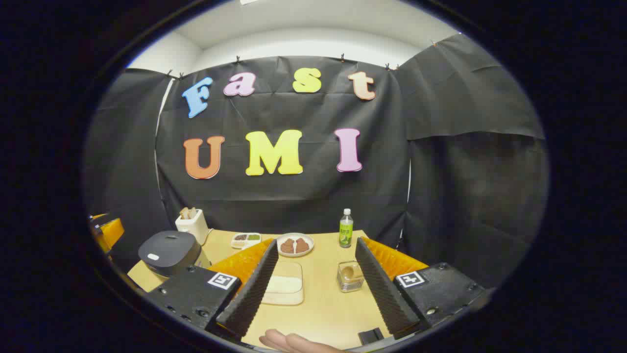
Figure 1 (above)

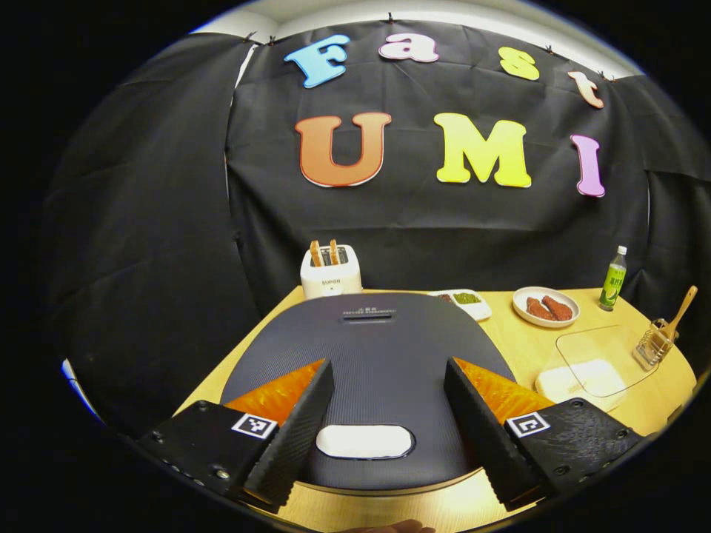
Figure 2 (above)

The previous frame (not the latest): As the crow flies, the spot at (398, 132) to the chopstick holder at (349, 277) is 1.05 m.
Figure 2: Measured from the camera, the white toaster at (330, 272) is 0.45 m away.
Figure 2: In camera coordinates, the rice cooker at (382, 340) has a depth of 0.18 m.
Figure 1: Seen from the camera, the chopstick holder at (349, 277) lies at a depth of 0.39 m.
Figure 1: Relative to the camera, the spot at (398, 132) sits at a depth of 0.95 m.
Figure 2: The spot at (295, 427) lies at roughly 0.08 m from the camera.
